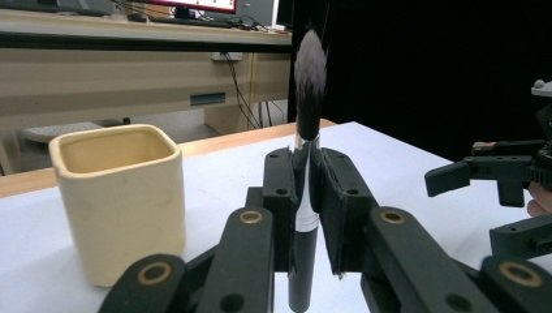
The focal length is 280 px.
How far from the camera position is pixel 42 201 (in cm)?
31.8

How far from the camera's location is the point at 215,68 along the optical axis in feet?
5.13

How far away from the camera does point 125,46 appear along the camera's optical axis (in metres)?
0.98

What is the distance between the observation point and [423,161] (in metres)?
0.53

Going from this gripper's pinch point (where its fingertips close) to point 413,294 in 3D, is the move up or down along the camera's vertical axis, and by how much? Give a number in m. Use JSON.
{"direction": "down", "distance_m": 0.018}

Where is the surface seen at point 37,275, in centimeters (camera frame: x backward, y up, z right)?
(-23.5, -10.0, -20.0)

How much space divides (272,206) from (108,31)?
1.37 metres

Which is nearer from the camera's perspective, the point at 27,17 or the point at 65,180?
the point at 65,180

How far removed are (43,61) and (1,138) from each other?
35.6 centimetres

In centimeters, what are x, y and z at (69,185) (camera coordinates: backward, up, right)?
(-18.1, -1.9, -13.4)

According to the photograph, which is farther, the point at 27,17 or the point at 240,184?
the point at 27,17

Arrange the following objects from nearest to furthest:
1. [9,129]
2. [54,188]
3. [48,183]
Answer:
[54,188]
[48,183]
[9,129]

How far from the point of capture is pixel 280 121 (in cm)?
219.4

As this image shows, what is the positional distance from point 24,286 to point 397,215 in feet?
0.96

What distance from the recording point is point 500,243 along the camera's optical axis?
181 millimetres

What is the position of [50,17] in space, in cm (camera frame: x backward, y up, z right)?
(-107.6, 53.2, -86.9)

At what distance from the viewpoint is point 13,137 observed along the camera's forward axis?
129.7cm

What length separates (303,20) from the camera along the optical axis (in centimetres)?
144.0

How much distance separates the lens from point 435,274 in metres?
0.05

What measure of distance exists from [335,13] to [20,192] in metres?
1.45

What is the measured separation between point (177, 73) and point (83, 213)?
1392mm

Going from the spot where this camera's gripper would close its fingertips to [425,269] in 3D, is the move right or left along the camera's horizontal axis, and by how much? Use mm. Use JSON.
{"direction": "right", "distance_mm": 19}

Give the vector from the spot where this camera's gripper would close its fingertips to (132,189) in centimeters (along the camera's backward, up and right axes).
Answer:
(-8.8, -1.6, -11.3)

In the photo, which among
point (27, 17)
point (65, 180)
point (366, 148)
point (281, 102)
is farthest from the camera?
point (281, 102)

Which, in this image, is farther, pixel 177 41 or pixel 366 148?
pixel 177 41

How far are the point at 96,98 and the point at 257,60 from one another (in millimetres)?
885

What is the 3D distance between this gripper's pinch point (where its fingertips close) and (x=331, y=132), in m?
0.52
